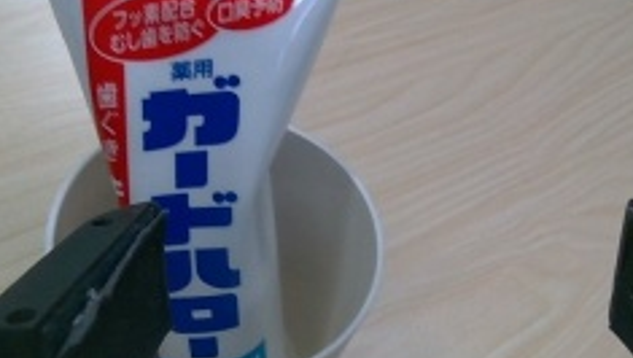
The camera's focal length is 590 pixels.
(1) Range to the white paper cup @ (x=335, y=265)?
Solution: 16.6 cm
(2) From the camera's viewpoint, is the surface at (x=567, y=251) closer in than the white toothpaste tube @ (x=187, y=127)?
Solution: no
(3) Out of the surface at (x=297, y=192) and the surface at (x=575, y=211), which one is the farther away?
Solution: the surface at (x=575, y=211)
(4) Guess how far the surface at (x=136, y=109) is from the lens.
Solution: 11.5 cm
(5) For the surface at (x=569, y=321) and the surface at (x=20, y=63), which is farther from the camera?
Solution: the surface at (x=20, y=63)
